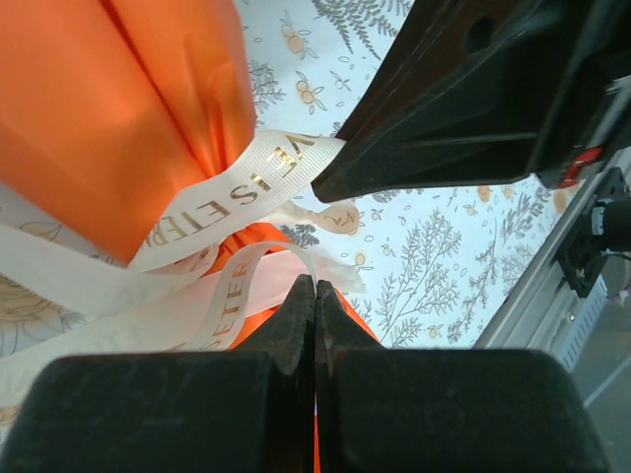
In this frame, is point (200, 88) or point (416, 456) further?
point (200, 88)

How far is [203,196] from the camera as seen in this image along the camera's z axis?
136 millimetres

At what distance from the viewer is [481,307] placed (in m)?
0.353

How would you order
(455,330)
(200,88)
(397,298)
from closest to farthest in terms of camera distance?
1. (200,88)
2. (397,298)
3. (455,330)

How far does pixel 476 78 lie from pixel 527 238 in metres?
0.337

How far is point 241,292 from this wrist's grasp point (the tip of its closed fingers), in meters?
0.055

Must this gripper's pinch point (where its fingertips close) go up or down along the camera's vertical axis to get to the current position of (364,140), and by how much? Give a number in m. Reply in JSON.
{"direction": "up", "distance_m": 0.051}

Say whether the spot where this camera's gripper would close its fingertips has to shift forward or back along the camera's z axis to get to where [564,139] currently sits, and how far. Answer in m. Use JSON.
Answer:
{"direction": "back", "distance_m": 0.030}

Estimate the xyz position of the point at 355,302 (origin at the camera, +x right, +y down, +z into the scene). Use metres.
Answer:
(0.031, 0.046, 0.278)

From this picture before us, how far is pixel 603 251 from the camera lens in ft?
1.509

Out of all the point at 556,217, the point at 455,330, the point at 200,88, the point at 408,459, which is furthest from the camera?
the point at 556,217

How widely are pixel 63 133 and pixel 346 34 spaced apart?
8.89 inches

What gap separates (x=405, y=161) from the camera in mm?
141

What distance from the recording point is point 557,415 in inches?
1.18

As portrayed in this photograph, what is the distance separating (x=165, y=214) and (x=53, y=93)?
53 millimetres

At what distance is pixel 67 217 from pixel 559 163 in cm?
18.0

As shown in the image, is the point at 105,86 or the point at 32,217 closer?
the point at 105,86

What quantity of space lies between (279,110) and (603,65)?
7.40 inches

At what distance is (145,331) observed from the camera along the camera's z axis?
20.1 cm

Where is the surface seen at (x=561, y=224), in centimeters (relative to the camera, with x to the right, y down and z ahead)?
(28.7, -1.5, 43.9)

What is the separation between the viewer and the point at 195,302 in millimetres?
202

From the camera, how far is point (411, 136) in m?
0.131

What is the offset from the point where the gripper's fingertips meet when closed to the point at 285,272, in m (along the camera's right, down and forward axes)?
(-0.015, -0.001, 0.050)

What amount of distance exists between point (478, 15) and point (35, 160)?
0.476 feet

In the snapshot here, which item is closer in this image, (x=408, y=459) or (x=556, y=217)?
(x=408, y=459)

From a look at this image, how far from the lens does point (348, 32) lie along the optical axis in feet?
0.952

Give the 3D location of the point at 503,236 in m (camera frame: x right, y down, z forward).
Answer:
(0.188, -0.001, 0.377)
